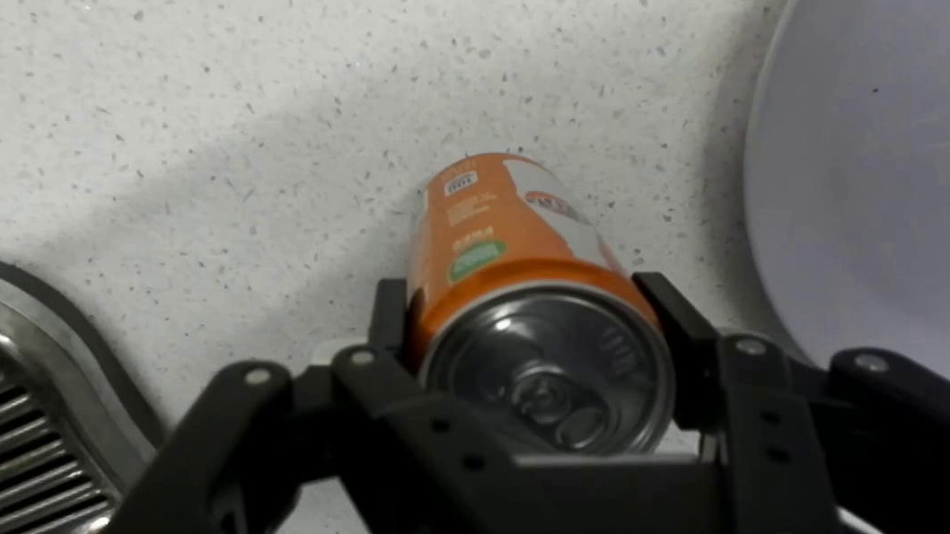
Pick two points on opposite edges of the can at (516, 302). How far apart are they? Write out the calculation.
Physical span ≈ 5.3 cm
Edges: (410, 299), (650, 307)
Span in pixels = √((650 - 410)² + (307 - 299)²) = 240 px
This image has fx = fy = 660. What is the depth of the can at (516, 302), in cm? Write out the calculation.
Distance from the camera = focal length · physical span / span in pixels = 660 · 5.3 / 240 = 14.6 cm
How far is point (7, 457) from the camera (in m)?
0.249
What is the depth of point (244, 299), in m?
0.263
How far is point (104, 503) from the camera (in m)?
0.259
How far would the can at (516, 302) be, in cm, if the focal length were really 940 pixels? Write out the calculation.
Distance from the camera = focal length · physical span / span in pixels = 940 · 5.3 / 240 = 20.8 cm
